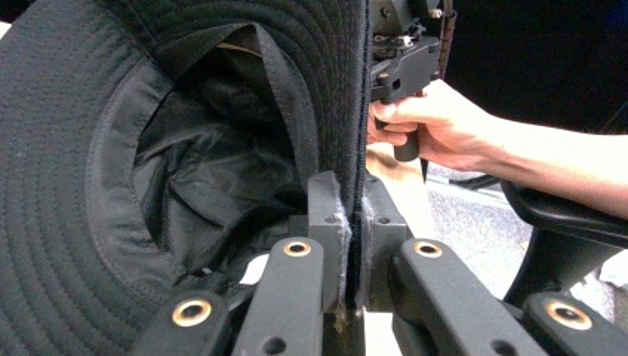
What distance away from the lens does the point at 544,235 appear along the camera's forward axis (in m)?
0.37

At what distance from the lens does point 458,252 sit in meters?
1.13

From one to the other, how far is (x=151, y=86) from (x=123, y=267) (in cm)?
14.6

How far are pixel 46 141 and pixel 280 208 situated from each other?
0.506 ft

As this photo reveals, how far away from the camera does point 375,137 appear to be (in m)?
0.30

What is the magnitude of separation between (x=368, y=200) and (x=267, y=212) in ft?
0.55

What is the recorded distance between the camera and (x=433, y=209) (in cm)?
127.0

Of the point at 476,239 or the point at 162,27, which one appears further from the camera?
the point at 476,239

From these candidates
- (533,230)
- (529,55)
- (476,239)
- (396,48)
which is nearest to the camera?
(396,48)

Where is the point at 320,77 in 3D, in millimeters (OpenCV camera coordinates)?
(3, -49, 156)

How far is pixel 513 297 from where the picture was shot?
0.43m

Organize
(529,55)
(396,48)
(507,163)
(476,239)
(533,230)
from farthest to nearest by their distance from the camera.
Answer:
(476,239)
(529,55)
(533,230)
(507,163)
(396,48)

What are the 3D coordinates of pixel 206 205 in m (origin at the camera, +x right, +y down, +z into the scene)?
(-0.081, 0.020, 0.243)

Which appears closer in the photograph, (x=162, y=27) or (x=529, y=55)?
(x=162, y=27)

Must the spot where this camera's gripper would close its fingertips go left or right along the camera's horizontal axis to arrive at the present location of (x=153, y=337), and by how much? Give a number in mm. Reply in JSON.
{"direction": "left", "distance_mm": 35}

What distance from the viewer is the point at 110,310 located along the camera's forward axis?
0.17 meters

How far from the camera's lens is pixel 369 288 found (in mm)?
81

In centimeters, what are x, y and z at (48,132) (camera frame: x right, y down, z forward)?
(-16.5, -2.8, 19.8)

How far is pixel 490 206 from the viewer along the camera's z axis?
1.36 m

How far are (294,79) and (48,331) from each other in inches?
6.85

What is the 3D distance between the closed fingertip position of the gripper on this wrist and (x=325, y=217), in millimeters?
33

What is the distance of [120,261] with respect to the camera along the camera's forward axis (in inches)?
7.36

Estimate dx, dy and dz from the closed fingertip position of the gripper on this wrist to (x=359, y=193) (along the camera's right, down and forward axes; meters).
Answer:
(0.003, -0.003, -0.026)

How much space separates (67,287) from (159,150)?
0.406 ft

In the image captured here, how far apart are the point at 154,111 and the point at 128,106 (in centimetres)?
2.2

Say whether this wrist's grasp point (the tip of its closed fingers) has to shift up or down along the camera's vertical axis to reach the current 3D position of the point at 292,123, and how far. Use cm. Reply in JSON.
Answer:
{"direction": "up", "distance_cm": 3.8}

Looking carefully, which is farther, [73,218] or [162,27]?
[162,27]
